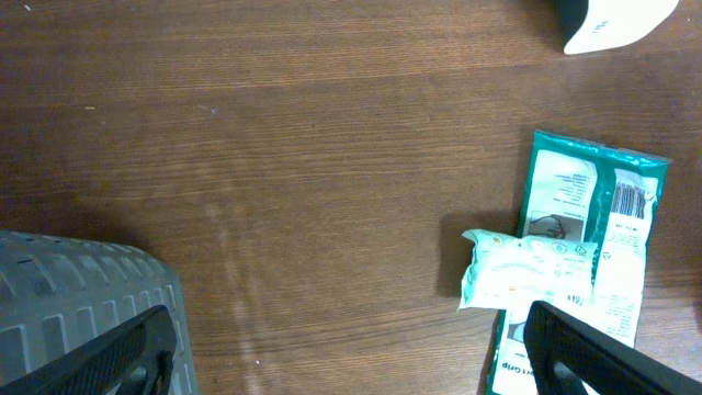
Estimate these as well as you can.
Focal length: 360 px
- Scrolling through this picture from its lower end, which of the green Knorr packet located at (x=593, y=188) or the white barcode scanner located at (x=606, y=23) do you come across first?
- The green Knorr packet
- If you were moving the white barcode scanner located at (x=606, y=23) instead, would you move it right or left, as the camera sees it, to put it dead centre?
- Left
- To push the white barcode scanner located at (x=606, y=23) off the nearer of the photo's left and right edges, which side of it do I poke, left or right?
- Left
